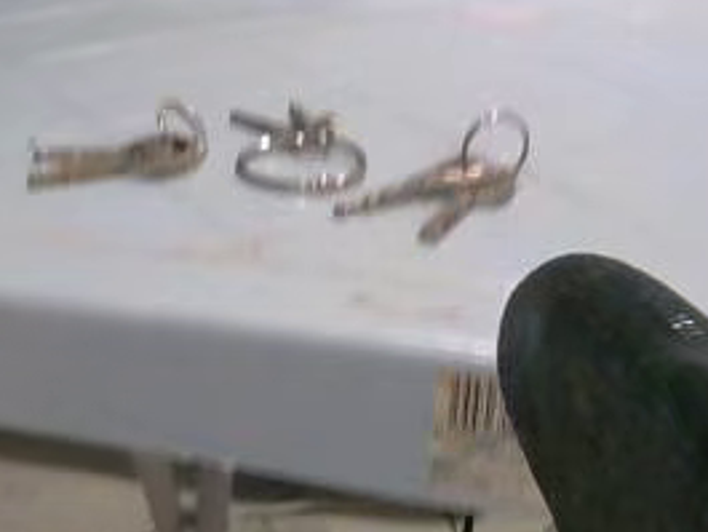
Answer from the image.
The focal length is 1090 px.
How far is it from the surface at x=233, y=255 over to the surface at x=57, y=274?
A) 4.6 cm B) 20.1 cm C) 9.6 cm D) 2.2 cm
A
How far is the surface at x=621, y=233 from me, looking through this camera?
A) 51.1 cm B) 29.8 cm
B
Along the viewing direction, how far away is the surface at x=442, y=332?
A) 12.4 cm B) 23.9 cm
B
how far away is the surface at x=174, y=386 from the camera in this shot
A) 44.2 cm B) 25.0 cm
B
